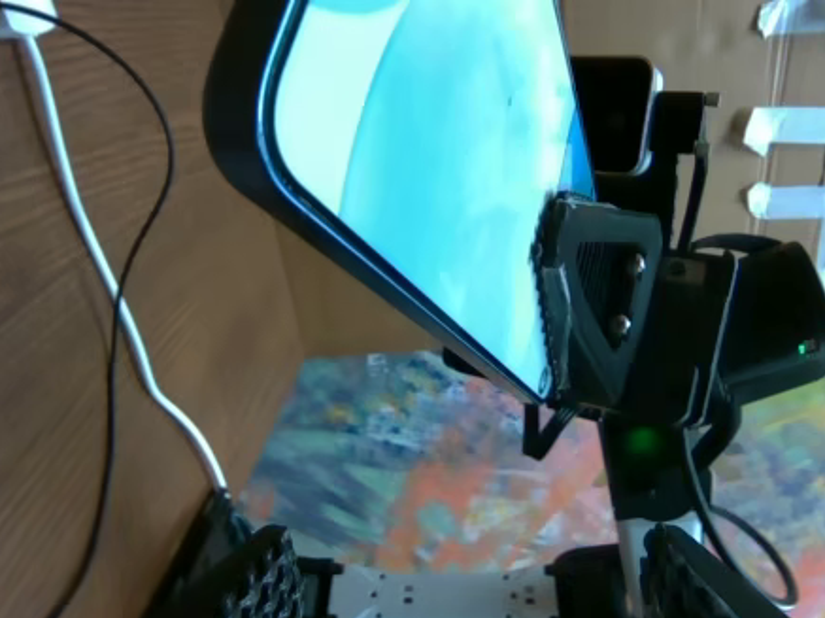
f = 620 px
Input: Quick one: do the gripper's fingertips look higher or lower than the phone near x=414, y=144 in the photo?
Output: In the photo, the gripper's fingertips appear lower than the phone near x=414, y=144.
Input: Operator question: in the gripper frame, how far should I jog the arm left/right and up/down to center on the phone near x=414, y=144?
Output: Move the gripper 0.5 cm to the left and 5.9 cm up.
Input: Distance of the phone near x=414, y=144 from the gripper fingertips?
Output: I estimate 6.2 cm.
